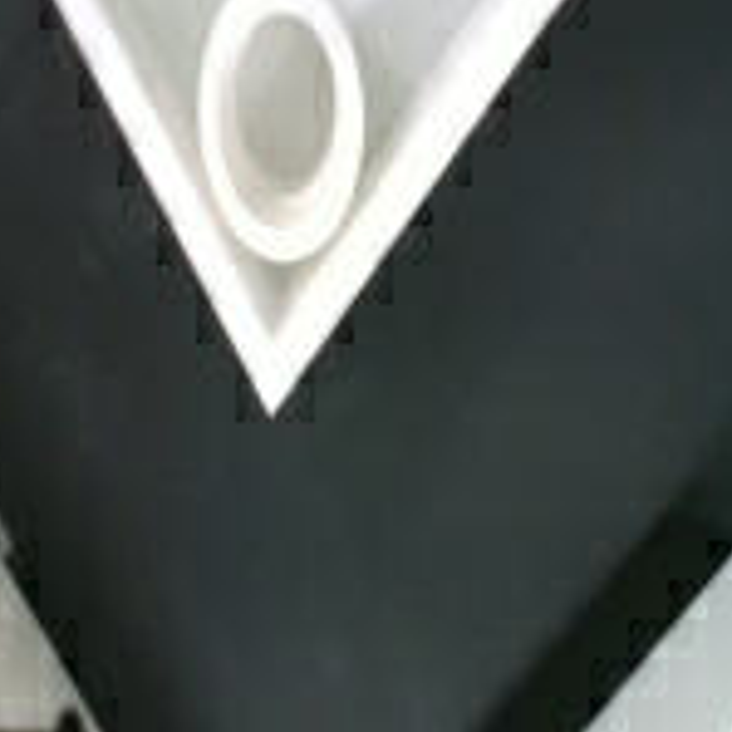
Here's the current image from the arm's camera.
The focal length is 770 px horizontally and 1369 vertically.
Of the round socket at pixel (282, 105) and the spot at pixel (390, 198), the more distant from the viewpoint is the round socket at pixel (282, 105).
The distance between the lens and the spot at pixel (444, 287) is 8 in.
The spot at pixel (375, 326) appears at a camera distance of 8 in.
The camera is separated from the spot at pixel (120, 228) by 7 in.
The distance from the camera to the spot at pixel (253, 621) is 8 in.
